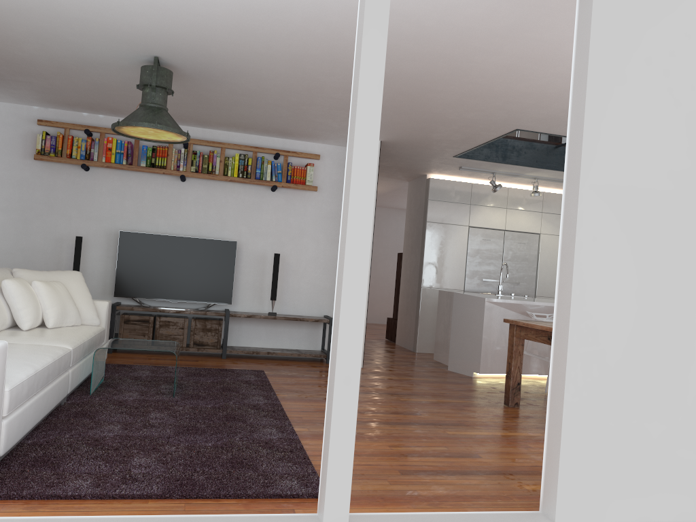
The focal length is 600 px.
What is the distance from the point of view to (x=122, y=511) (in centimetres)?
238

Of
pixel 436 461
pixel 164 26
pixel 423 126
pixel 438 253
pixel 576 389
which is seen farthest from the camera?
pixel 438 253

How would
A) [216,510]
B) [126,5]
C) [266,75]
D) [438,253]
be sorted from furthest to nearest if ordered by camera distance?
[438,253]
[266,75]
[126,5]
[216,510]

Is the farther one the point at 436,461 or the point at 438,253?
the point at 438,253

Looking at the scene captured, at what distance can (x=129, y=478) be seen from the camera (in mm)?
2692

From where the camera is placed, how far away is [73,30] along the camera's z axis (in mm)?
4102

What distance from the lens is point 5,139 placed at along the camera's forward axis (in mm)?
6300

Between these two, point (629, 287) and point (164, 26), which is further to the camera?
point (164, 26)

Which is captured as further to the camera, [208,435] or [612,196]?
[208,435]

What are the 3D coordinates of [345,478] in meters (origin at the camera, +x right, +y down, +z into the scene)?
(-0.01, 0.72, 2.01)

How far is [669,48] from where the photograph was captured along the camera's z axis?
230 cm

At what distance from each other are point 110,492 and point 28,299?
2.41 meters

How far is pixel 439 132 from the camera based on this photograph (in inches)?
239

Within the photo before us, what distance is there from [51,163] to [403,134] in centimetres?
373

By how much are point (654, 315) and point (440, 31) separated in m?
2.16

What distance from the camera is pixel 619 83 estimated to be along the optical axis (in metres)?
2.25

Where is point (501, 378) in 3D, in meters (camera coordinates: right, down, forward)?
(1.68, 1.29, 6.61)

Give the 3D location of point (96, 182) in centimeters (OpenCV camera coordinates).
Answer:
(-271, -85, 650)

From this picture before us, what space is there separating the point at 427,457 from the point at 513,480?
506 mm

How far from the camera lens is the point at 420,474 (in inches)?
124

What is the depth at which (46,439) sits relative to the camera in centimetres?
314

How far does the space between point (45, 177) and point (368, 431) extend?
4.61 m

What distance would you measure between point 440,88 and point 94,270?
13.6 ft
